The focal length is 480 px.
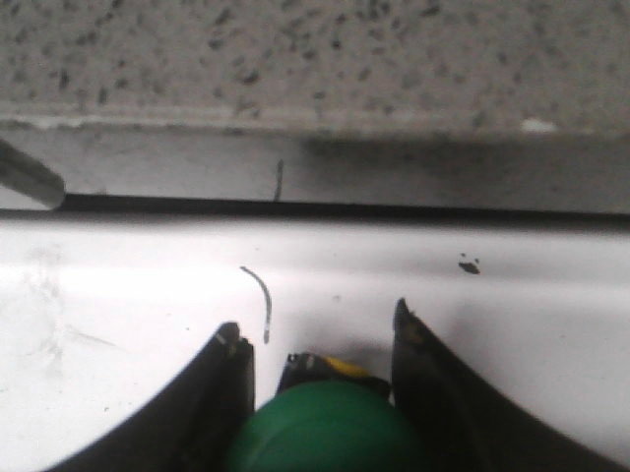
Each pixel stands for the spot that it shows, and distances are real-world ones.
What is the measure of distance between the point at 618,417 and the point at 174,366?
0.477ft

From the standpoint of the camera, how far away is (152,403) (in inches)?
3.12

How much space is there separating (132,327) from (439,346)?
0.116m

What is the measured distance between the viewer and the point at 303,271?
0.172 metres

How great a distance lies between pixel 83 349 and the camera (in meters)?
0.170

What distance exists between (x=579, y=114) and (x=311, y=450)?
0.070m

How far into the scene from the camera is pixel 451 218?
174 mm

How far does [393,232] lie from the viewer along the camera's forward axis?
17.4cm

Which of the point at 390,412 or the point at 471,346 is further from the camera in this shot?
the point at 471,346

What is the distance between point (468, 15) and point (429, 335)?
2.44 inches

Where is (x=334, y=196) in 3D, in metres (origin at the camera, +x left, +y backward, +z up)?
(-0.006, -0.122, 0.007)

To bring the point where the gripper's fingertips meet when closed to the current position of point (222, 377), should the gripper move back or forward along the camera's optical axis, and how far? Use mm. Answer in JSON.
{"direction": "back", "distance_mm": 27}

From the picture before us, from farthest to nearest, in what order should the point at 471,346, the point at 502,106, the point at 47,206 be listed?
the point at 471,346
the point at 47,206
the point at 502,106

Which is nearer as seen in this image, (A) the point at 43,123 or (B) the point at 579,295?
(A) the point at 43,123

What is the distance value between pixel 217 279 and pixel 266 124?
101mm

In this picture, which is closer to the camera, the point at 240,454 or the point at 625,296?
the point at 240,454

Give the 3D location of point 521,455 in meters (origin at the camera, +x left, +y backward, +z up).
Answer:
(-0.027, -0.063, -0.030)

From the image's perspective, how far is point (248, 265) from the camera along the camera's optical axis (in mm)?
174

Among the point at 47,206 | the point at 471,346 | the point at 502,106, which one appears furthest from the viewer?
the point at 471,346

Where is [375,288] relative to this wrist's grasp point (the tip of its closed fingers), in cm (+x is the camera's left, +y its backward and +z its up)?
(-1.9, -5.2, 1.0)

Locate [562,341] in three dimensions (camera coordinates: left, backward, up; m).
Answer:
(-0.083, -0.161, -0.039)

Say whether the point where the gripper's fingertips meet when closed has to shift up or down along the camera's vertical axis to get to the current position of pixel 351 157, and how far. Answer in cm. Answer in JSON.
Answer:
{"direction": "up", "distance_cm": 4.5}

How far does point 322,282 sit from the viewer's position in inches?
6.71

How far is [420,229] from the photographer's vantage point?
0.569ft

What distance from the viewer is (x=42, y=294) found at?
6.92 inches

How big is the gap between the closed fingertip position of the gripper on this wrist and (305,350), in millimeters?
50

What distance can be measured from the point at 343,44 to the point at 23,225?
15.3 cm
